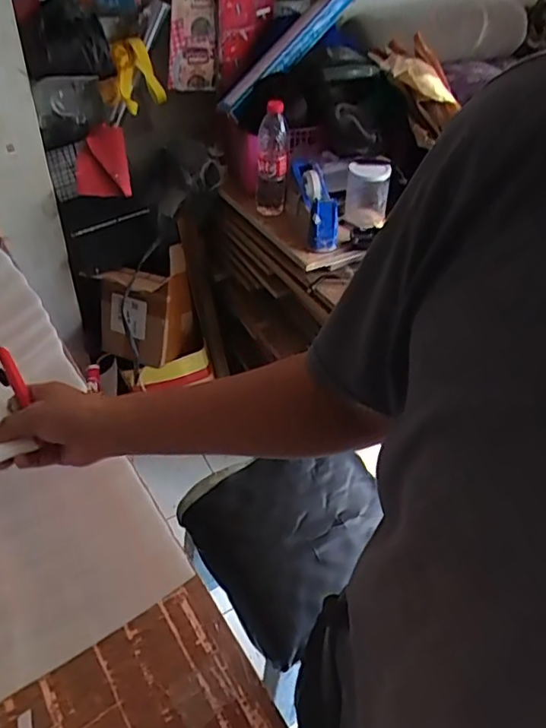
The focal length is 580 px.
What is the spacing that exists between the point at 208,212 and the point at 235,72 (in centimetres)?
28.6

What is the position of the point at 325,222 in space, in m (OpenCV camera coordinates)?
(0.098, -0.266, 1.084)

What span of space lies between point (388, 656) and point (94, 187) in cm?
103.4

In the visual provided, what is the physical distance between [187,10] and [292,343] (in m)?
0.734

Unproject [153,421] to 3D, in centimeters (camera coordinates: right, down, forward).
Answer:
(-11.3, 5.4, 54.7)

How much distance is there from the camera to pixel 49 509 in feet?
2.009

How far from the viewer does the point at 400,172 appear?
1181 mm

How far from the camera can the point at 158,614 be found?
0.587 metres

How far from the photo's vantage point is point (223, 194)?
3.983ft

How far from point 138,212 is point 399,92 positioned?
590 mm

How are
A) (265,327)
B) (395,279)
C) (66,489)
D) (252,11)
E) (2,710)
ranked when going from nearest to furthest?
(395,279), (2,710), (66,489), (252,11), (265,327)

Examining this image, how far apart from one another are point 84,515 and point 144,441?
0.131m

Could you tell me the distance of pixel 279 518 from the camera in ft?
3.233

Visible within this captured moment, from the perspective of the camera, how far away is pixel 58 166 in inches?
47.77

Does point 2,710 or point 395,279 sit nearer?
point 395,279

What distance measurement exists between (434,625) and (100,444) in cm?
36.8

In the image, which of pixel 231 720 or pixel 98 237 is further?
pixel 98 237

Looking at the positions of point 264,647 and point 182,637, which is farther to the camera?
point 264,647

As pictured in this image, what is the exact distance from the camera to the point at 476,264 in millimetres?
261

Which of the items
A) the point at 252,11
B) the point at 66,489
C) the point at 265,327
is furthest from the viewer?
the point at 265,327

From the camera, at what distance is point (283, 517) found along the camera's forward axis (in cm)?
98.6

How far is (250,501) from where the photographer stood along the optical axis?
100.5 cm

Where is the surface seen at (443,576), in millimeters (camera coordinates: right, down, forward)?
(82, 102, 277)
